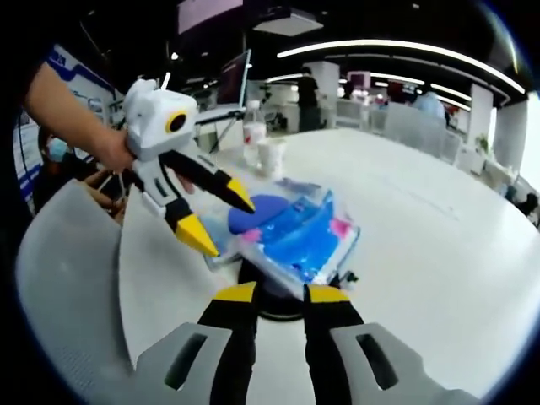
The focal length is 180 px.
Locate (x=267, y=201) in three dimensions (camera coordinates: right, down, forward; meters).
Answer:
(-0.017, -0.007, 0.308)

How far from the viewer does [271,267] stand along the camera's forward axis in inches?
6.07

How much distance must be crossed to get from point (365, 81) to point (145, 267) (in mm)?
3672

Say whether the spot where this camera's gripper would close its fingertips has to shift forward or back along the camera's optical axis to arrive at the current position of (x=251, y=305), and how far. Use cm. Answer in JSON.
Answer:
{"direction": "back", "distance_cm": 4.9}

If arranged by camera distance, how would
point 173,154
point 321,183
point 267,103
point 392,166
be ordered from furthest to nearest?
point 267,103
point 392,166
point 321,183
point 173,154

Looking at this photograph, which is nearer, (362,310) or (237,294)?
(237,294)

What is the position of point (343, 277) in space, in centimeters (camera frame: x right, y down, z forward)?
(7.2, 7.8, 17.5)

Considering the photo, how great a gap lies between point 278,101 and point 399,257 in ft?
17.557

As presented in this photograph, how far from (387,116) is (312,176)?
1.031m

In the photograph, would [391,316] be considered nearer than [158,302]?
Yes

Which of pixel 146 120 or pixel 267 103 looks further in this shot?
pixel 267 103

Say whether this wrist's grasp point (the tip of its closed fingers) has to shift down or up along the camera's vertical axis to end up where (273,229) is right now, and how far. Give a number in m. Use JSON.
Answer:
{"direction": "up", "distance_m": 0.026}

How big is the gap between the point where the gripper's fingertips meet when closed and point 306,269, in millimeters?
35

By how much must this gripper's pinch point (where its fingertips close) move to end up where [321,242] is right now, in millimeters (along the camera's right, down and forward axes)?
(36, -15, 59)

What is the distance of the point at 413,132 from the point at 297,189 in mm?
1093

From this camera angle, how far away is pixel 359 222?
26.8 cm

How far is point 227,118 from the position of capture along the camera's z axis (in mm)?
581

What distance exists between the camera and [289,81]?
4.449 metres

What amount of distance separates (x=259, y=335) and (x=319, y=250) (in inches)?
4.20

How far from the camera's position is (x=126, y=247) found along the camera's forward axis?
0.738 feet

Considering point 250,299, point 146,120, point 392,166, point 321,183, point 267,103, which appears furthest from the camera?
point 267,103

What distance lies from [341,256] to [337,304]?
115mm

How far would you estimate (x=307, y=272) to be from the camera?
157 mm

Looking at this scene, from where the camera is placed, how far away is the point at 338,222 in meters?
0.217

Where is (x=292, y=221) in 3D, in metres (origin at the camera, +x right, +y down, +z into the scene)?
(0.019, 0.020, 0.227)

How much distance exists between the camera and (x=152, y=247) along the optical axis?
0.230 metres

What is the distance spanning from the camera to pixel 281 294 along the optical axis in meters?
0.166
